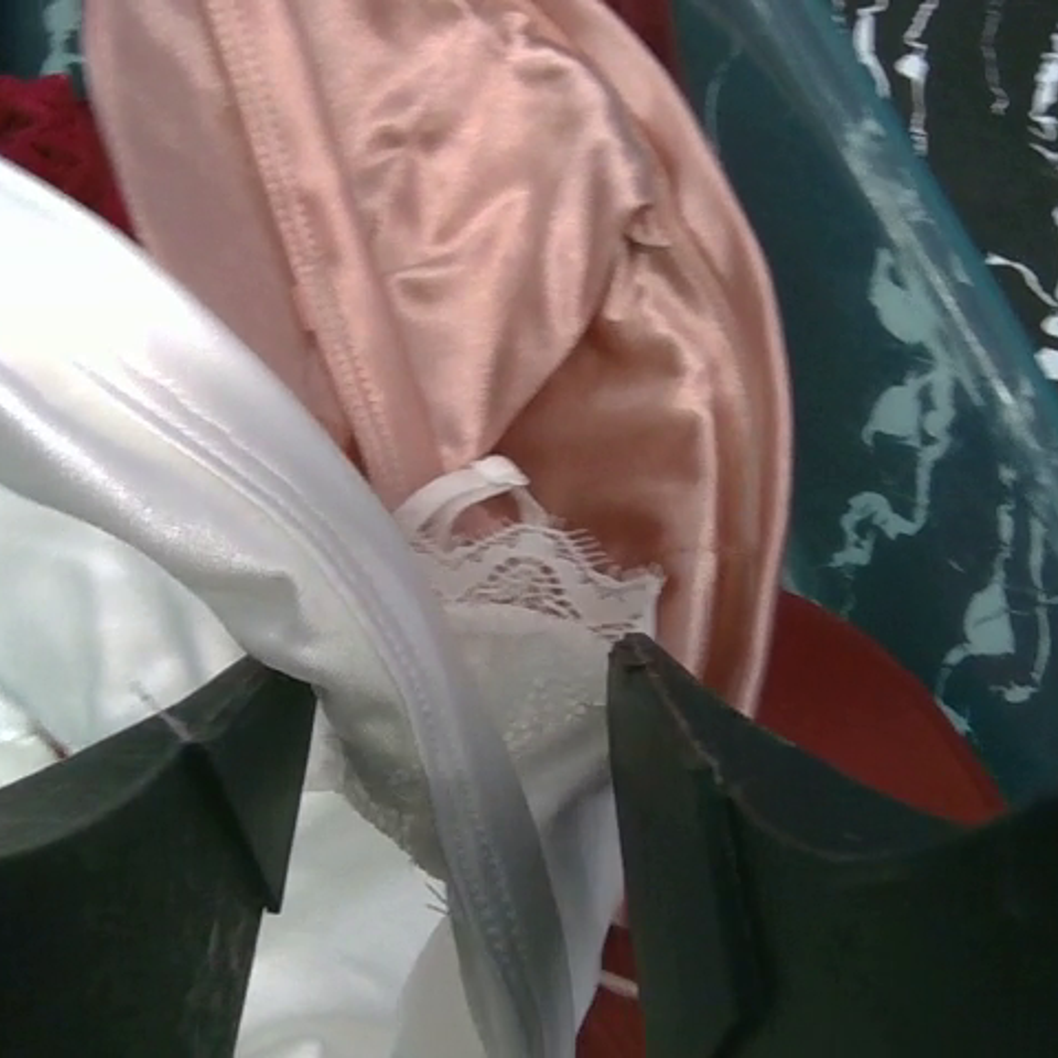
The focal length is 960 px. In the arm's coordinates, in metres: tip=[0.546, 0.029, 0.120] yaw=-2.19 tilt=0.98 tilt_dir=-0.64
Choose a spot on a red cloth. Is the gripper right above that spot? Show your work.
Red cloth: pixel (845, 704)
Going straight down, the gripper lands at: (456, 651)
Gap right in the image ≈ 0.090 m
Gap up in the image ≈ -0.014 m
Image right, in the arm's axes = (cos(yaw), sin(yaw)) = (cos(-2.19), sin(-2.19)) = (-0.580, -0.814)
Image up, in the arm's axes = (-sin(yaw), cos(yaw)) = (0.814, -0.580)
Move = gap right × image right + gap up × image up = 0.090 × (-0.580, -0.814) + (-0.014) × (0.814, -0.580) = (-0.064, -0.065) m
Target = tip + move = (0.546, 0.029) + (-0.064, -0.065) = (0.482, -0.036) m
Length of the move = √((-0.064)² + (-0.065)²) = 0.091 m
Lined up (within 0.02 m)? 0.091 ≥ 0.02, so no
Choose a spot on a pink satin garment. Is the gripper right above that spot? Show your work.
Pink satin garment: pixel (424, 181)
Going straight down, the gripper lands at: (456, 651)
Gap right in the image ≈ -0.007 m
Gap up in the image ≈ 0.101 m
Image right, in the arm's axes = (cos(yaw), sin(yaw)) = (cos(-2.19), sin(-2.19)) = (-0.580, -0.814)
Image up, in the arm's axes = (-sin(yaw), cos(yaw)) = (0.814, -0.580)
Move = gap right × image right + gap up × image up = -0.007 × (-0.580, -0.814) + 0.101 × (0.814, -0.580) = (0.086, -0.053) m
Target = tip + move = (0.546, 0.029) + (0.086, -0.053) = (0.632, -0.024) m
Length of the move = √(0.086² + (-0.053)²) = 0.101 m
Lined up (within 0.02 m)? 0.101 ≥ 0.02, so no
